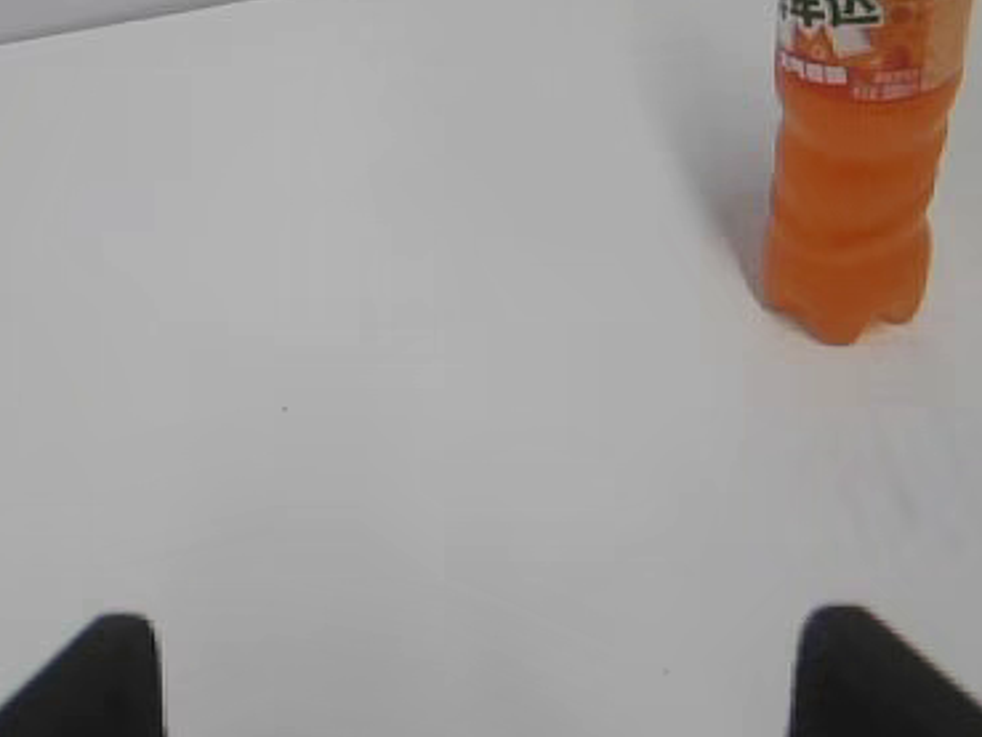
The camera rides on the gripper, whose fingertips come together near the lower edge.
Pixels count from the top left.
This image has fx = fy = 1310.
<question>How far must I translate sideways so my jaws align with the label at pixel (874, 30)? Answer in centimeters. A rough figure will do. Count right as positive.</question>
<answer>+12</answer>
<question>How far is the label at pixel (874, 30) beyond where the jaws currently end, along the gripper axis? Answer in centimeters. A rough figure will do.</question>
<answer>30</answer>
